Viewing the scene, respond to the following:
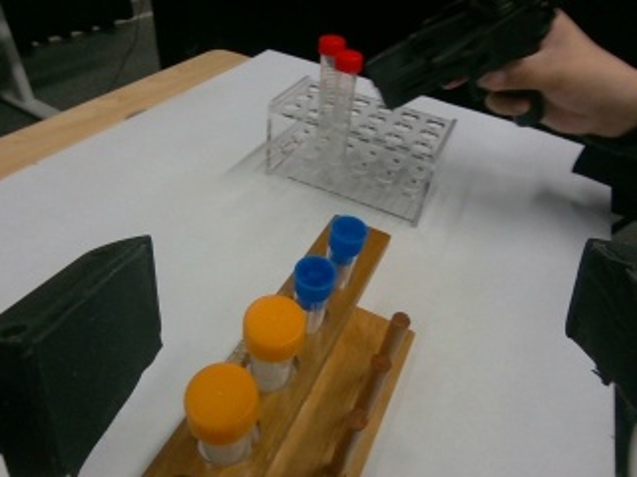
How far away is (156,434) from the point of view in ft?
0.764

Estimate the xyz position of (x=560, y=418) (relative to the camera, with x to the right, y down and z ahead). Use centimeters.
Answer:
(14.9, 11.1, 26.3)

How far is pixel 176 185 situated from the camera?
15.58 inches

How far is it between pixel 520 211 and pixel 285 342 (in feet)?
1.164

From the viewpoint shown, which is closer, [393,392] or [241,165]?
[393,392]

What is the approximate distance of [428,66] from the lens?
12.25 inches

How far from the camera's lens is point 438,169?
461 millimetres

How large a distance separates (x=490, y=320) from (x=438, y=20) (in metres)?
0.243

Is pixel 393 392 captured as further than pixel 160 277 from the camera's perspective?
No

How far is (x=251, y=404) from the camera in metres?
0.122

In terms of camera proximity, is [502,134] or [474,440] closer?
[474,440]

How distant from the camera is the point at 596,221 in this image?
1.377 ft

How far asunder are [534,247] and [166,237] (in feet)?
1.035

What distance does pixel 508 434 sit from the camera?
0.827 feet

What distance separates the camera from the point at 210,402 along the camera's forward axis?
120mm

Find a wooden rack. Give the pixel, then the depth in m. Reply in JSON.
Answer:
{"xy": [339, 398], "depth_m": 0.243}

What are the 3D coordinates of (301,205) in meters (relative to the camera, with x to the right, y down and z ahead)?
(-0.015, -0.030, 0.393)

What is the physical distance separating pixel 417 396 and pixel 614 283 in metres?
0.209
